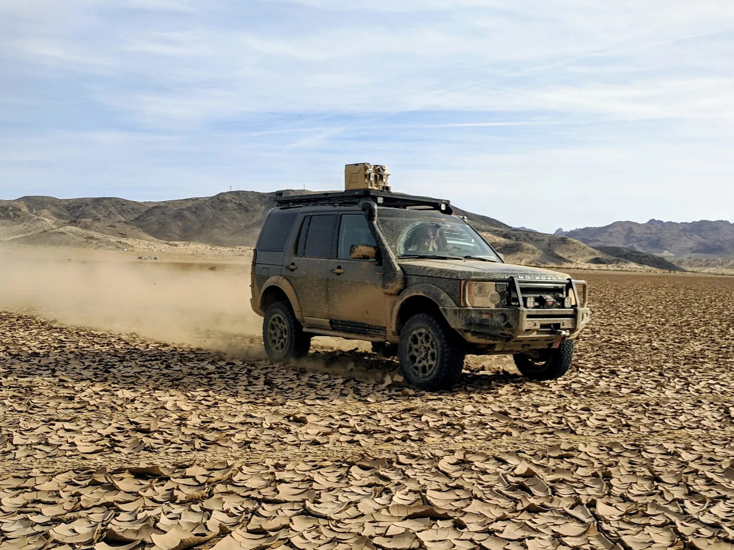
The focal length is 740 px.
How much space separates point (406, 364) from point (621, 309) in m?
14.5

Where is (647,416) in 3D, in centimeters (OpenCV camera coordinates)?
(278, 140, 739)

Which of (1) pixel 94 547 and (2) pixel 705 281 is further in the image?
(2) pixel 705 281

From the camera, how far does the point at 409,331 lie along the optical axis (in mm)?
8531

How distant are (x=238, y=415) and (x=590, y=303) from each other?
18.5 m

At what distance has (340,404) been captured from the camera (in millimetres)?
7841

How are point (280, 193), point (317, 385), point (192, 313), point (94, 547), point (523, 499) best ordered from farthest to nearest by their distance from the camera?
point (192, 313)
point (280, 193)
point (317, 385)
point (523, 499)
point (94, 547)

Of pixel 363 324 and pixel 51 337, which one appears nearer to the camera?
pixel 363 324

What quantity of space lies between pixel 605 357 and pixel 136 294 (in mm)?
15340

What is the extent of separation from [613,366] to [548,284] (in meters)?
2.62

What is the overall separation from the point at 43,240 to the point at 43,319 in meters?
64.5

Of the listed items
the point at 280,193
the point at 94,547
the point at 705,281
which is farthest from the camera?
the point at 705,281

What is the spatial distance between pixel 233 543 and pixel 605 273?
6118cm

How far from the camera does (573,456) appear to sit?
237 inches

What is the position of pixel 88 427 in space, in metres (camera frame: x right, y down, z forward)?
(-2.56, 1.40, 6.80)

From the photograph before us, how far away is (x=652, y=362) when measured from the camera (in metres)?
10.9

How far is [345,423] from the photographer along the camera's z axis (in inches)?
277

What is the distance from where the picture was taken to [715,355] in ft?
38.0

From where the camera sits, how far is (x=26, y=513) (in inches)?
185

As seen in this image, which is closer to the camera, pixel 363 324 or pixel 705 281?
pixel 363 324

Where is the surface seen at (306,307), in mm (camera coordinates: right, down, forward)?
(-809, 442, 9974)

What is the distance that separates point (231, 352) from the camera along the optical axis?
37.4 ft

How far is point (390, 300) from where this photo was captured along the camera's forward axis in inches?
346
